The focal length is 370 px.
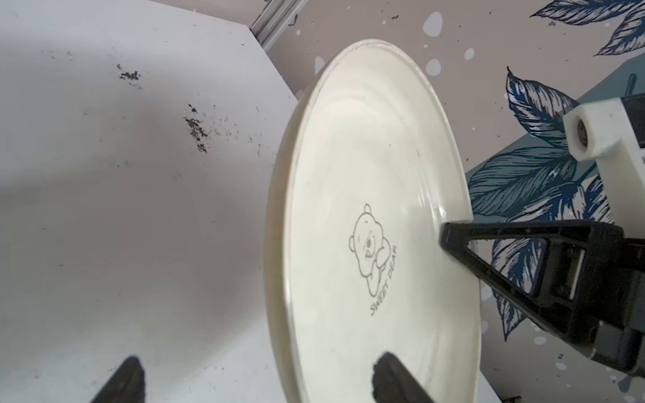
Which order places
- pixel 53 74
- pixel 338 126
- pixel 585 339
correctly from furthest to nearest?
pixel 53 74 → pixel 585 339 → pixel 338 126

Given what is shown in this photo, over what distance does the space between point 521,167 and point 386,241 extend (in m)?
0.442

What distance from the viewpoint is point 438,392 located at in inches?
9.57

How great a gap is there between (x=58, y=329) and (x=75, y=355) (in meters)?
0.019

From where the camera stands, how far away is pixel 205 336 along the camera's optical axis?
0.295 meters

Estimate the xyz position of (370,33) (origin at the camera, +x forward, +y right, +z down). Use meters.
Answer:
(0.645, 0.079, -0.271)

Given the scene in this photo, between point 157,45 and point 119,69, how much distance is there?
0.293 feet

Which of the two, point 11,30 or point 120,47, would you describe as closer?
point 11,30

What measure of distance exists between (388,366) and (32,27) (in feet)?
1.323

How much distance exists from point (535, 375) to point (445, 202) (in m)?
0.505

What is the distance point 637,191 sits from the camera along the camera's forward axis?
245mm

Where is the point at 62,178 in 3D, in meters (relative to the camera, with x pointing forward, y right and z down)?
(0.261, -0.201, -0.016)

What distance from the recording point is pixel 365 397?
0.189 metres

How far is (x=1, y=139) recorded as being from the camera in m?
0.237

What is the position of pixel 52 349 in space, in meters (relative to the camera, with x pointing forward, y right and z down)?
(0.210, -0.161, 0.082)

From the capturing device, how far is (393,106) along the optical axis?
0.229 m

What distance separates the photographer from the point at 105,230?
0.881ft

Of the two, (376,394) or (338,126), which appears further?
(338,126)

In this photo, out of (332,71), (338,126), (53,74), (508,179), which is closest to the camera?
(332,71)

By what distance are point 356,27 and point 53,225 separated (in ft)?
1.866

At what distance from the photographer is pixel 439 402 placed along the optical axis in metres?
0.241

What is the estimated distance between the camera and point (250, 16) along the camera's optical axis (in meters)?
0.685
